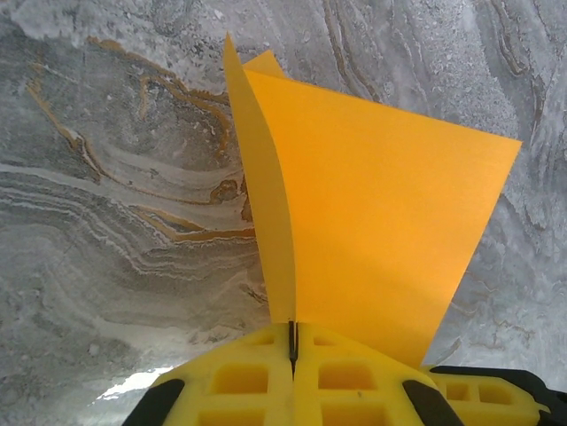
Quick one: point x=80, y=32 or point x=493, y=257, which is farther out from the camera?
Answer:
point x=493, y=257
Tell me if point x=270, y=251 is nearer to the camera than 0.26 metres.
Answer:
yes
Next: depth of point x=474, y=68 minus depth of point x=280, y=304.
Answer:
0.078 metres
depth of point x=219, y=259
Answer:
0.111 metres
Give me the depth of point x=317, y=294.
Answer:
0.109 metres
